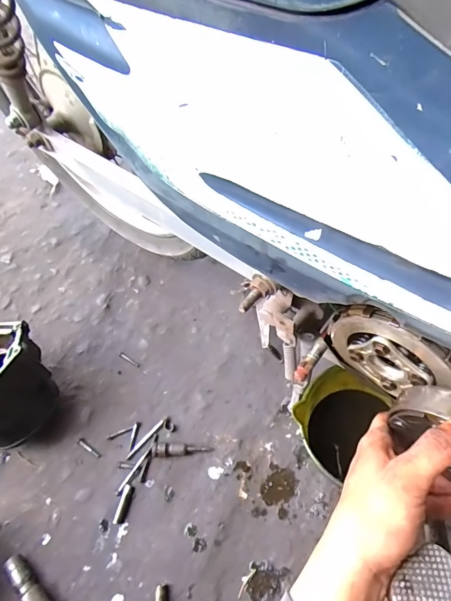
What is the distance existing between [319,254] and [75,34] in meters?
0.19

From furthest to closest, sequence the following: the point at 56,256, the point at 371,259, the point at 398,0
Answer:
the point at 56,256
the point at 371,259
the point at 398,0

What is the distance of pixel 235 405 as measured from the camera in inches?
23.85

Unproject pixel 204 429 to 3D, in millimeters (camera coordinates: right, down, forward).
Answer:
(-33, 205, 589)

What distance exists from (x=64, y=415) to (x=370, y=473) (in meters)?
0.52

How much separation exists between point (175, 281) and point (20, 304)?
31.0 centimetres

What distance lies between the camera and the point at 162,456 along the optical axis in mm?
560

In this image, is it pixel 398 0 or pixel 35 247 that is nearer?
pixel 398 0

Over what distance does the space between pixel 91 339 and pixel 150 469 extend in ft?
0.87

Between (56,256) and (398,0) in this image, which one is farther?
(56,256)

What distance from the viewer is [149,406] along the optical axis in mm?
612

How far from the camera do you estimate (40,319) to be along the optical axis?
2.346 feet

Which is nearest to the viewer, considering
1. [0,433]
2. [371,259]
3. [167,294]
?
[371,259]

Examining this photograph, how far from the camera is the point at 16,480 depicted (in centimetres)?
57.5

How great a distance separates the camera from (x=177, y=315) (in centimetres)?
70.5

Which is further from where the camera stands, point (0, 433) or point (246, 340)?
point (246, 340)

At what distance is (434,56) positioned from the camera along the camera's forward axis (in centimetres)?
15.8

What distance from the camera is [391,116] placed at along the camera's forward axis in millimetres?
167

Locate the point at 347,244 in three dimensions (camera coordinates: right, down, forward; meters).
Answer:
(0.068, -0.031, 0.207)

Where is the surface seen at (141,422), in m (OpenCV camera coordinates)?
(-0.136, 0.198, 0.600)

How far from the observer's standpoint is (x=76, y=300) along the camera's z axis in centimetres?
73.3

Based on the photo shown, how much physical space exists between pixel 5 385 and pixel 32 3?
1.444 feet

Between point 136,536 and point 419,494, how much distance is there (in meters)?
0.43
